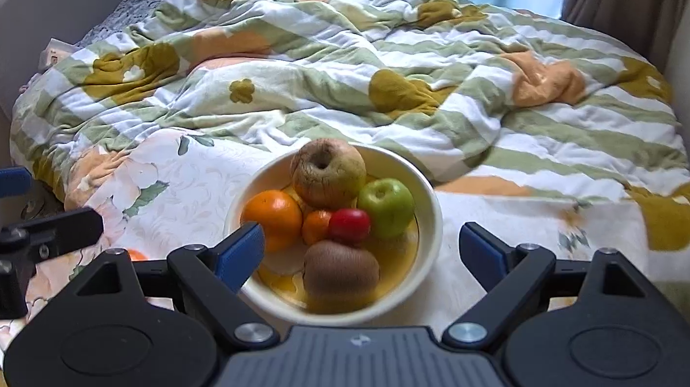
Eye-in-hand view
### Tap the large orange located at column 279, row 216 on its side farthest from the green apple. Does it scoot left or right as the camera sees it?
right

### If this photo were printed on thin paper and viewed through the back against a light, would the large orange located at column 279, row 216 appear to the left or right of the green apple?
right

